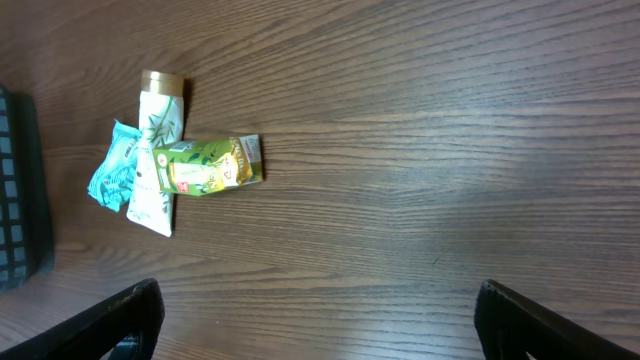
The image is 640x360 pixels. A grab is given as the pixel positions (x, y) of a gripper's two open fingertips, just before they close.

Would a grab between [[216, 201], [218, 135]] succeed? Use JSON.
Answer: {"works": true}

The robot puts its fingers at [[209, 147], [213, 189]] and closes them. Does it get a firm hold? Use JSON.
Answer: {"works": false, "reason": "too_narrow"}

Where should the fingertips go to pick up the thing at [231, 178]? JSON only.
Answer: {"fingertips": [[209, 133], [213, 202]]}

